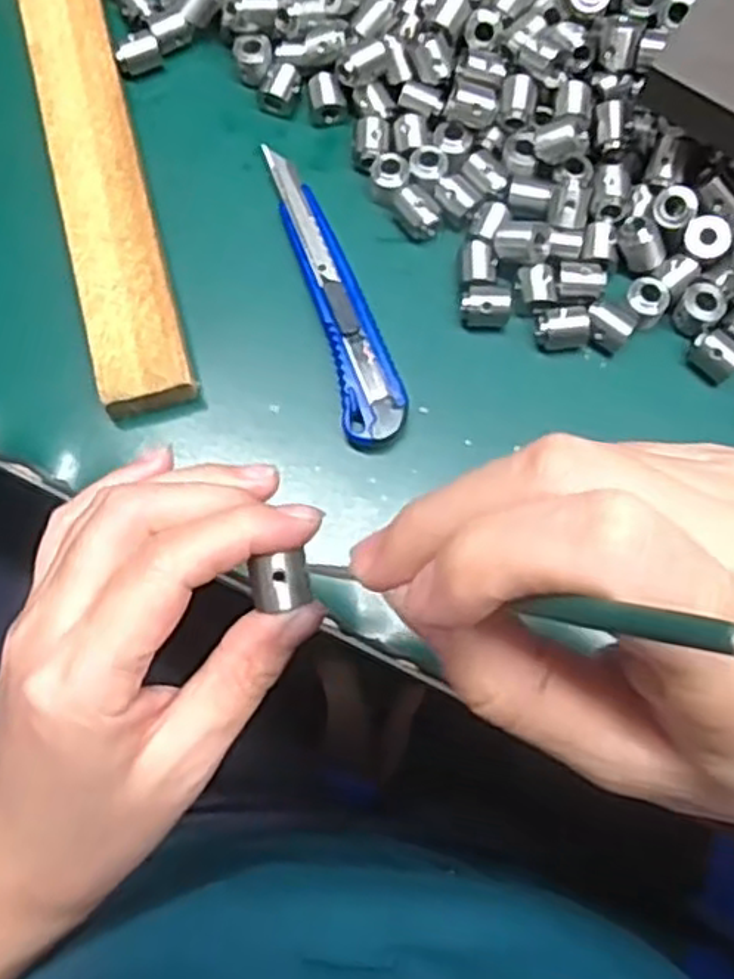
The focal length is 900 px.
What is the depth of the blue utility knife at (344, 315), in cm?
35.8
